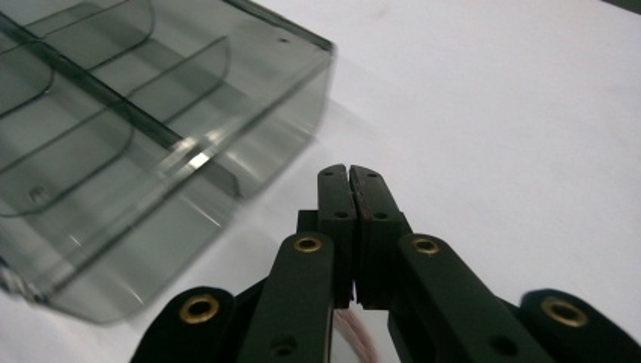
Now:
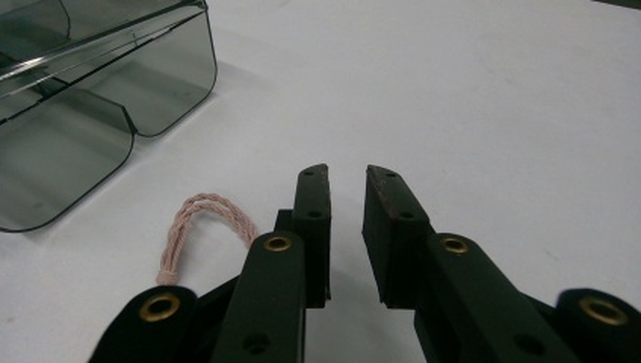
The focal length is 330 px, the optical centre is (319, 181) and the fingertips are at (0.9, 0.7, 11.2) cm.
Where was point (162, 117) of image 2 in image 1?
[264, 173]
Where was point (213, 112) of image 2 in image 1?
[313, 164]
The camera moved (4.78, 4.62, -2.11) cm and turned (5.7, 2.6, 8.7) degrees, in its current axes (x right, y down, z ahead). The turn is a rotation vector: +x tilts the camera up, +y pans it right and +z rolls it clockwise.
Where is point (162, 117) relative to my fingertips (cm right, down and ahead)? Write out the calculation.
Same point in image 1: (264, 173)
Lens distortion: small
Corrected for the turn = (264, 173) rotated by (-5.7, -2.6, -8.7) degrees = (250, 216)
Parallax in y = 216 - 117 = 99 px
Pixels from centre = 216 - 181 = 35 px
Depth = (focal length · move down - pixels from centre · move ahead) / parallax = (330 · 4.62 - 35 · (-2.11)) / 99 = (1524.6 - (-73.85)) / 99 = 1598.45 / 99 = 16.1 cm
Right of the camera = (x - centre x) · depth / focal length = (162 - 319) · 16.1 / 330 = -7.7 cm
Down from the camera = (y - centre y) · depth / focal length = (117 - 181) · 16.1 / 330 = -3.1 cm
Offset = (right, down, depth) - fingertips = (-7.7, -3.1, 16.1) - (0.9, 0.7, 11.2) = (-8.6, -3.8, 4.9) cm
Would the fingertips close on that exact spot? no
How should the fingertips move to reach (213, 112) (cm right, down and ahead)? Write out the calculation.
Same point in image 1: (313, 164)
Lens distortion: small
Corrected for the turn = (313, 164) rotated by (-5.7, -2.6, -8.7) degrees = (298, 199)
Parallax in y = 199 - 112 = 87 px
Pixels from centre = 199 - 181 = 18 px
Depth = (focal length · move down - pixels from centre · move ahead) / parallax = (330 · 4.62 - 18 · (-2.11)) / 87 = (1524.6 - (-37.98)) / 87 = 1562.58 / 87 = 18.0 cm
Right of the camera = (x - centre x) · depth / focal length = (213 - 319) · 18.0 / 330 = -5.8 cm
Down from the camera = (y - centre y) · depth / focal length = (112 - 181) · 18.0 / 330 = -3.8 cm
Offset = (right, down, depth) - fingertips = (-5.8, -3.8, 18.0) - (0.9, 0.7, 11.2) = (-6.7, -4.5, 6.8) cm
Would the fingertips close on that exact spot? no
